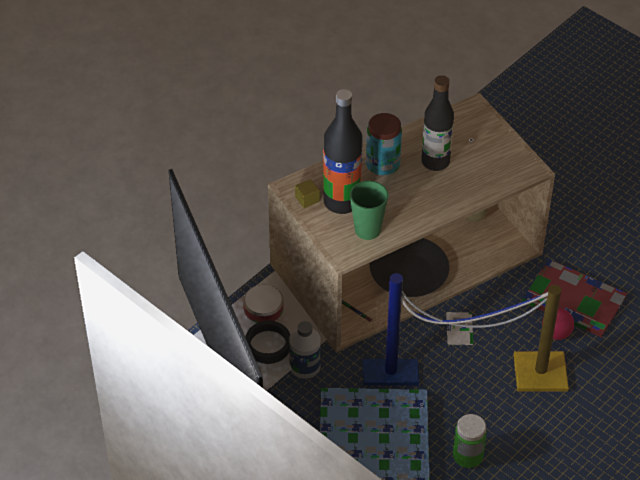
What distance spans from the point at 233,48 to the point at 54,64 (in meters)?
0.566

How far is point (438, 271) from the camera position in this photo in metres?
3.655

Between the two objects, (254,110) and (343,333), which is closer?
(343,333)

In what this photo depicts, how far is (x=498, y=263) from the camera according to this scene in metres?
3.684

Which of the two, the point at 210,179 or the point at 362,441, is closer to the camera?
the point at 362,441

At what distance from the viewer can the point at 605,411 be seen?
344.4cm

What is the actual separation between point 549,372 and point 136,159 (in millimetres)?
1957

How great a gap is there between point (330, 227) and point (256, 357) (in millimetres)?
322

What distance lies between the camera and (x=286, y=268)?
11.833 feet

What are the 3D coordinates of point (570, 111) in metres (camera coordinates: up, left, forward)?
(0.303, -0.591, 4.002)

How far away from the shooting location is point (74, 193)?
4987 millimetres

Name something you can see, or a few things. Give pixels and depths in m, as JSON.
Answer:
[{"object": "bottle", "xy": [438, 127], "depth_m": 3.424}]

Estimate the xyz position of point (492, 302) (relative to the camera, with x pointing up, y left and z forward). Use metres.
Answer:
(-0.134, -0.369, 3.627)

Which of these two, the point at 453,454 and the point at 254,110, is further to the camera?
the point at 254,110

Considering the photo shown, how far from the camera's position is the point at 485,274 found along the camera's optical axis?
144.25 inches

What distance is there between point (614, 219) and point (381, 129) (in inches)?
26.05

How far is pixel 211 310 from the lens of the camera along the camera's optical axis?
3.264 m

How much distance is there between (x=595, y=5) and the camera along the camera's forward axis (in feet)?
18.150
